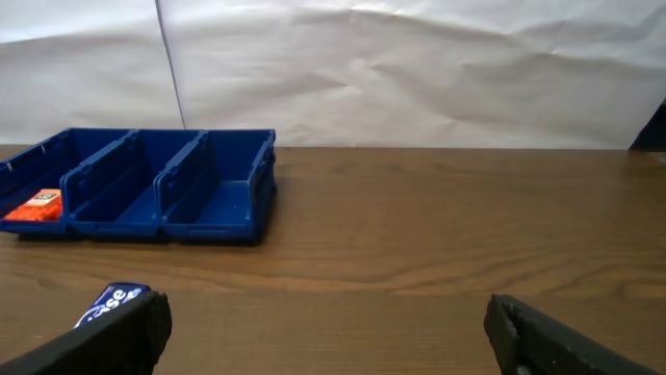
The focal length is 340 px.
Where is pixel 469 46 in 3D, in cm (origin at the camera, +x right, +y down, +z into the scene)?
(21.2, -22.1, 51.9)

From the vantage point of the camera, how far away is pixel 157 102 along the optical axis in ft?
1.884

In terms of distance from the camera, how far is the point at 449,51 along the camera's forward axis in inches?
20.56

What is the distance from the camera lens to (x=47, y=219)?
383 millimetres

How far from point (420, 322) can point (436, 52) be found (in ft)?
1.339

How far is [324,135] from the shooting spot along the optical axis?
23.44 inches

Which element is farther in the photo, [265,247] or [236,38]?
[236,38]

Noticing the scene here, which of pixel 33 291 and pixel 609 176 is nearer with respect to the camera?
pixel 33 291

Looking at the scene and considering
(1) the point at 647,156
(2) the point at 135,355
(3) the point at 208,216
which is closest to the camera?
(2) the point at 135,355

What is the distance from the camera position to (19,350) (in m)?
0.270

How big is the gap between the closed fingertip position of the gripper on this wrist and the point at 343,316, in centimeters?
21.6

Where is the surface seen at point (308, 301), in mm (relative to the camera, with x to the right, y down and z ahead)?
(-21, 102, 313)

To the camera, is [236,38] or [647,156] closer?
[236,38]

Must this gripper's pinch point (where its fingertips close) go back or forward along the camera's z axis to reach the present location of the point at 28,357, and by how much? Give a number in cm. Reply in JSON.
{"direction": "back", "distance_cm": 4.0}

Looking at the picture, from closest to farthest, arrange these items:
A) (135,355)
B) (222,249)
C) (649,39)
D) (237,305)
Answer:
(135,355) → (237,305) → (222,249) → (649,39)

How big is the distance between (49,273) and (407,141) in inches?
20.46

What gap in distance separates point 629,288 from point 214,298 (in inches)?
15.65

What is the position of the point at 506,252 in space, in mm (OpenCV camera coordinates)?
(192, 68, 373)

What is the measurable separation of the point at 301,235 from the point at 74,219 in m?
0.239

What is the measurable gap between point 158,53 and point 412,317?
0.530 meters

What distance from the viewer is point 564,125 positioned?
0.583 meters

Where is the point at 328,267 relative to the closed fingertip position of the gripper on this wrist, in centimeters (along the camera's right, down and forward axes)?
(-0.3, 4.8, 25.4)

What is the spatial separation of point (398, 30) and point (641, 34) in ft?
1.199

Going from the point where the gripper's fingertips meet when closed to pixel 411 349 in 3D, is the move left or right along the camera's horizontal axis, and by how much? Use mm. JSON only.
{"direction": "right", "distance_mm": 64}

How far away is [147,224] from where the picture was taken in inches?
14.04

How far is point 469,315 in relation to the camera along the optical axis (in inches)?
11.84

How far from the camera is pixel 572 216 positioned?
1.419 ft
